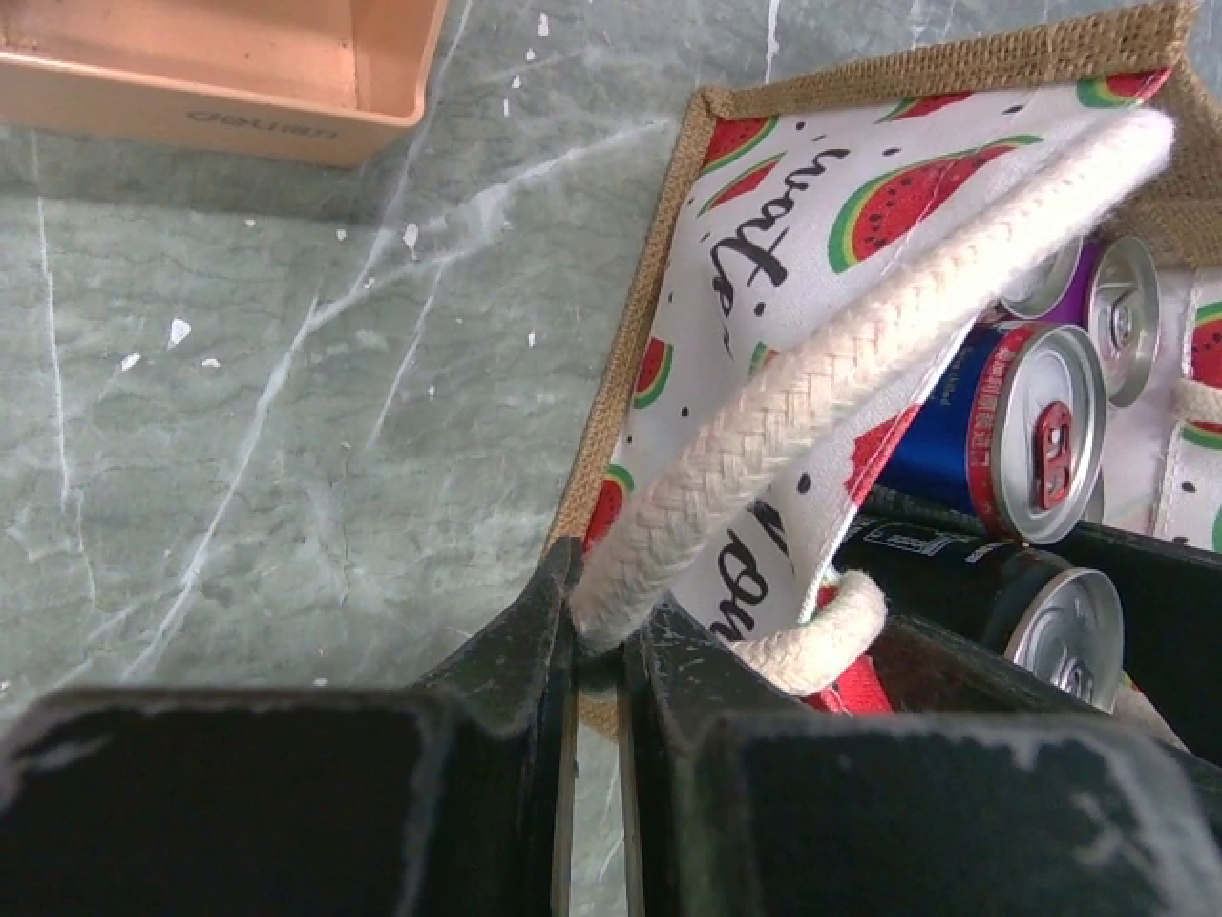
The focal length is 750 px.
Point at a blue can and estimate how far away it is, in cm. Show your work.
Pixel: (1003, 444)
Edge pixels: (974, 513), (1053, 324)
Size in pixels = sqrt((1053 - 974)^2 + (513 - 324)^2) = 205 px
True size: about 4.7 cm
Distance = focal length * true size / size in pixels = 750 * 4.7 / 205 = 17.2 cm
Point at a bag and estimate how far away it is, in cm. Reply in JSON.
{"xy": [1012, 100], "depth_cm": 17.8}
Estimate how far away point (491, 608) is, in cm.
24.3
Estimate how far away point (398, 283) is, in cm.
21.4
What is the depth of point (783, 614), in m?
0.144
